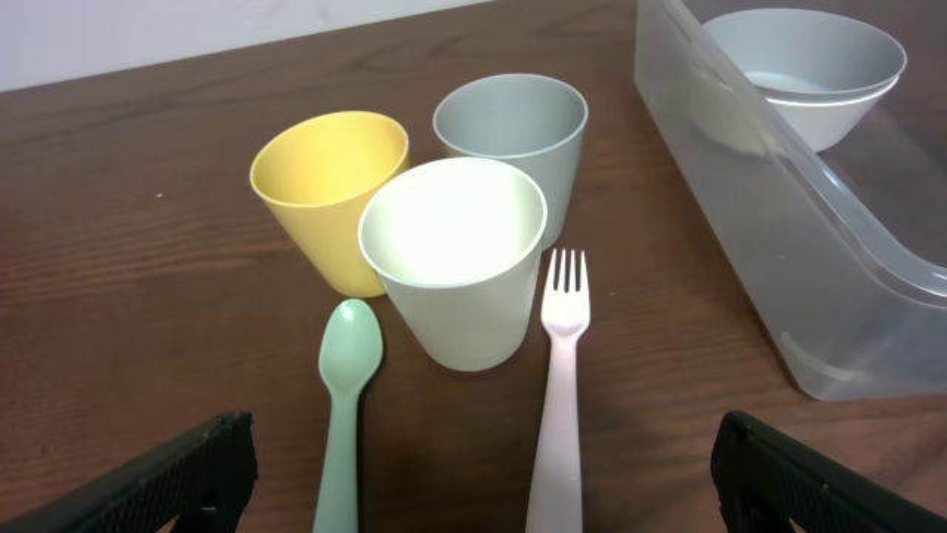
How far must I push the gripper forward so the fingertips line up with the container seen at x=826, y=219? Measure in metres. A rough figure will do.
Approximately 0.09 metres.
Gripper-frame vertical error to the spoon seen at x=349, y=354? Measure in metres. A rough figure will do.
Shift 0.08 metres down.
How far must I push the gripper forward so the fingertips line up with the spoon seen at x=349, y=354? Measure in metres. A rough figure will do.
Approximately 0.13 metres.
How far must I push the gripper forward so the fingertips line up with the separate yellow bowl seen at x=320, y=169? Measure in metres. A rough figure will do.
Approximately 0.19 metres.
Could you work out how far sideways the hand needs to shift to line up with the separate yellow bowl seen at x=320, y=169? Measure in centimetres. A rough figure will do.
Maybe 9 centimetres to the left.
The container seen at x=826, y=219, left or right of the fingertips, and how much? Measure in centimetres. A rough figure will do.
Approximately 12 centimetres to the right.
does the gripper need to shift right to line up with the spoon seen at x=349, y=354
No
